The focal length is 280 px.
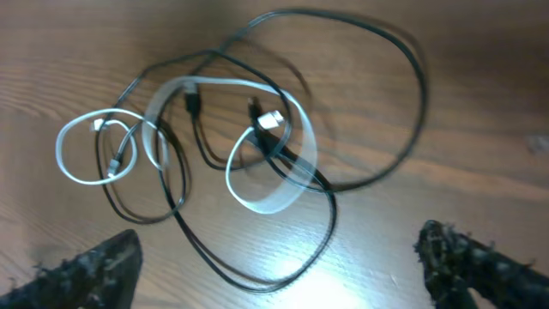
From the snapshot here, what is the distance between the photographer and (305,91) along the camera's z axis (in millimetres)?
266

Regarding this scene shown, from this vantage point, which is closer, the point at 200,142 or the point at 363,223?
the point at 363,223

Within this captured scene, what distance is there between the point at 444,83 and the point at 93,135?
42.5cm

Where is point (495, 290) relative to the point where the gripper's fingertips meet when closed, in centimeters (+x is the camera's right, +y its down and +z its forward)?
(5.1, -0.3, -3.2)

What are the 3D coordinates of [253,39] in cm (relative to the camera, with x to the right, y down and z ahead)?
(-1.9, -11.9, 29.1)

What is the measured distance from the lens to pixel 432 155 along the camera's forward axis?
0.221 meters

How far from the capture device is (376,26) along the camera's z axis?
24.1cm

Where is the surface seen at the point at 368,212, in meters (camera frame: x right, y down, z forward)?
(0.083, 0.051, 0.239)

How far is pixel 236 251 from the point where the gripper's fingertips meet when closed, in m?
0.210

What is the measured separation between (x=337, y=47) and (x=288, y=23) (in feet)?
0.190

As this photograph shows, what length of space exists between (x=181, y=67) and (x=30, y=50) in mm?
336

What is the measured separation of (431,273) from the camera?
87 mm

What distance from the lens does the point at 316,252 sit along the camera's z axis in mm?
255

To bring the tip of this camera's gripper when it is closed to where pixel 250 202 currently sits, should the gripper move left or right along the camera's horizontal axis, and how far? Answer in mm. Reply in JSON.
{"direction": "left", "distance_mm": 21}

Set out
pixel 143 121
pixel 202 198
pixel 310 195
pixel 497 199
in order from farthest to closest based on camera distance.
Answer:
pixel 143 121 → pixel 202 198 → pixel 310 195 → pixel 497 199

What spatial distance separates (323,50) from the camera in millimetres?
260

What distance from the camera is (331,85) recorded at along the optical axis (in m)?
0.256

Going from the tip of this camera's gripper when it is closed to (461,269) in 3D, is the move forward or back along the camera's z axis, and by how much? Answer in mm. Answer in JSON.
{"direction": "back", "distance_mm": 21}

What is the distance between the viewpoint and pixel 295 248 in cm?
26.4

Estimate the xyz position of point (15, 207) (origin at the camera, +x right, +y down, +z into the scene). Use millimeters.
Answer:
(-435, 92, 467)

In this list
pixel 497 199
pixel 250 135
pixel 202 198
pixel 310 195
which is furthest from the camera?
pixel 202 198

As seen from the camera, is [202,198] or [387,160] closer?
[387,160]

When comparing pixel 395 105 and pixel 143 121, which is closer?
pixel 395 105

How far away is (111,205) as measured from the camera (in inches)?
14.58

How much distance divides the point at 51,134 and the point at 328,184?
1.446 feet

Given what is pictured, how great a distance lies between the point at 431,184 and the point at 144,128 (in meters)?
0.320

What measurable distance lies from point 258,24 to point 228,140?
0.410 ft
